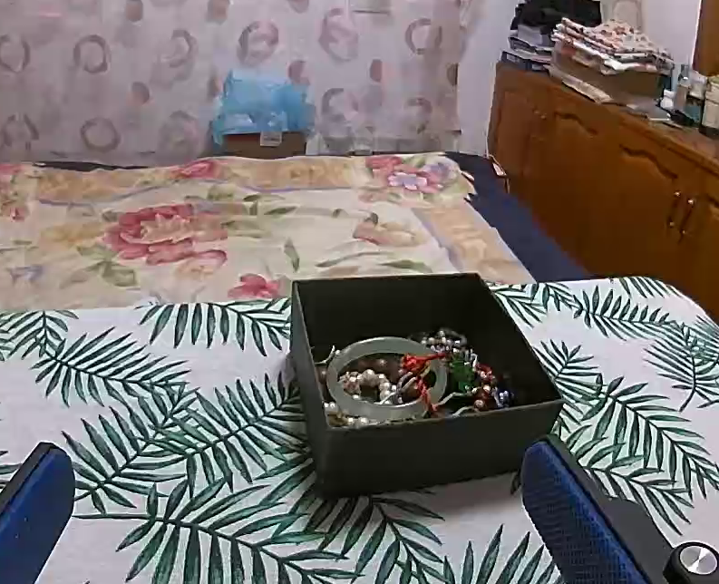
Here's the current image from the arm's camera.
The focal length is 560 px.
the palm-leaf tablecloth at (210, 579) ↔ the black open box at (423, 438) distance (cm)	12.2
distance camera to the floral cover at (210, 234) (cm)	112.3
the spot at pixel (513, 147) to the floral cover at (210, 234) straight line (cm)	149.3
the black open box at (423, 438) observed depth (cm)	26.3
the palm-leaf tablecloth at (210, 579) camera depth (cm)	23.0
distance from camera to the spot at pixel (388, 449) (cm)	26.2
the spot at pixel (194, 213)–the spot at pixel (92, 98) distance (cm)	104.0
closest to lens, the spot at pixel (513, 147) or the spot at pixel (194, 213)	spot at pixel (194, 213)
